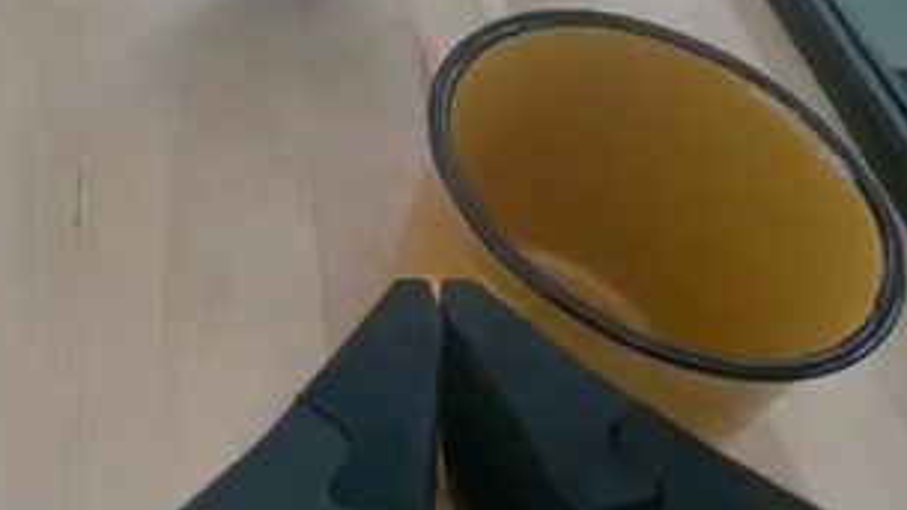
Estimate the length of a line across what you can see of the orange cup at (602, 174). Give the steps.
Real size ~ 10.8 cm
Edge pixels: (429, 117), (905, 275)
Size in pixels = sqrt((905 - 429)**2 + (275 - 117)**2) = 502 px
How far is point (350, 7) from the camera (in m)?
0.394
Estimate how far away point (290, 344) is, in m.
0.276
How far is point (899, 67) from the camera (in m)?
2.291
